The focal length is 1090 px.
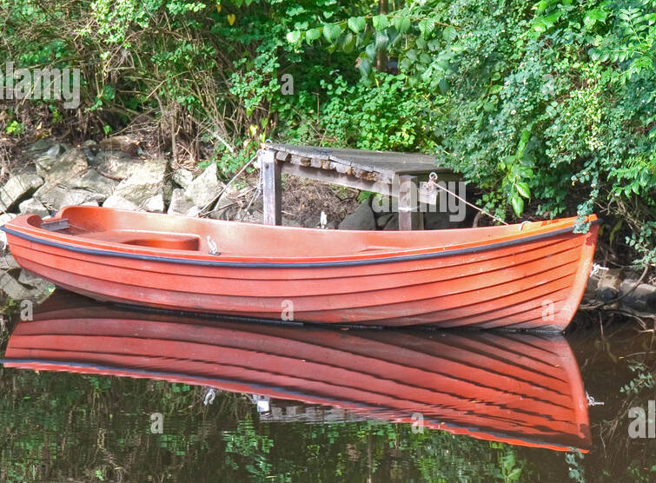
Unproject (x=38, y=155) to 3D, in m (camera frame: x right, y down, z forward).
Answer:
(-3.58, -1.07, 13.88)

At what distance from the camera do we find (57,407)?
6876mm

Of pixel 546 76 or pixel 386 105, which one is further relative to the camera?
pixel 386 105

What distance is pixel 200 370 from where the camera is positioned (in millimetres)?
7653

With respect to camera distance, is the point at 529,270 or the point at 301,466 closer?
the point at 301,466

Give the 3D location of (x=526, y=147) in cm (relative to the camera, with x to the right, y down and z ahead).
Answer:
(165, -79, 900)

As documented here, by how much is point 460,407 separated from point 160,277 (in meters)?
3.53

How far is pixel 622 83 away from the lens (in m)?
8.17

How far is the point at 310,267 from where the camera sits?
8.45 m

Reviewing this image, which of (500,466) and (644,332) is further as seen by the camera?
(644,332)

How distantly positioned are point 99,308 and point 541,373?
434cm

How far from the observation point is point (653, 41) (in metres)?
7.56

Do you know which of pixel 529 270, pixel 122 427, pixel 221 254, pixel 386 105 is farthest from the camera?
pixel 386 105

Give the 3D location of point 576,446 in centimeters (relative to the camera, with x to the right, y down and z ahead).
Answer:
(135, 112, 584)

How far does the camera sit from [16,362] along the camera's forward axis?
8032 mm

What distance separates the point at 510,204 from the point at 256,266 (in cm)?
257

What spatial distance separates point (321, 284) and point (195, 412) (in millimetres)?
2071

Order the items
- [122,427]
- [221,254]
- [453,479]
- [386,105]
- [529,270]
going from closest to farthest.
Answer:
[453,479] → [122,427] → [529,270] → [221,254] → [386,105]

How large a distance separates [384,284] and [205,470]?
2.97 m

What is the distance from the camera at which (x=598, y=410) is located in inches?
255

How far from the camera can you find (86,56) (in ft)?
44.4

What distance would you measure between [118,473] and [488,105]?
15.8 feet

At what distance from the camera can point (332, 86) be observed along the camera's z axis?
1265 cm
